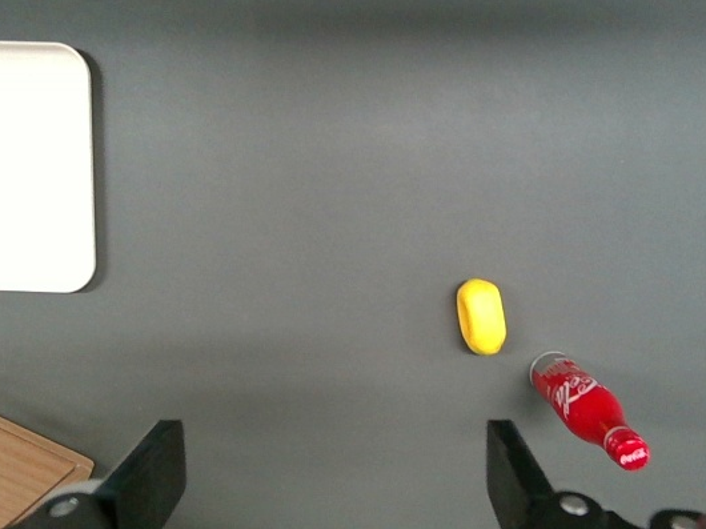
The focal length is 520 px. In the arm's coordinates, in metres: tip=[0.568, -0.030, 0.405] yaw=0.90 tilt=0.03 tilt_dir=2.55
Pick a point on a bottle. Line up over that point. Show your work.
Bottle: pixel (589, 411)
Where the gripper would land: (355, 265)
Gap right in the image ≈ 0.204 m
Gap up in the image ≈ -0.114 m
Image right, in the arm's axes = (cos(yaw), sin(yaw)) = (cos(0.90), sin(0.90)) = (0.622, 0.783)
Image up, in the arm's axes = (-sin(yaw), cos(yaw)) = (-0.783, 0.622)
Move = gap right · image right + gap up · image up = 0.204 · (0.622, 0.783) + (-0.114) · (-0.783, 0.622) = (0.216, 0.089) m
New position = tip + move = (0.568, -0.030) + (0.216, 0.089) = (0.784, 0.059) m
Distance to move = √(0.216² + 0.089²) = 0.234 m
Lined up to begin with (within 0.02 m)? 0.234 ≥ 0.02, so no
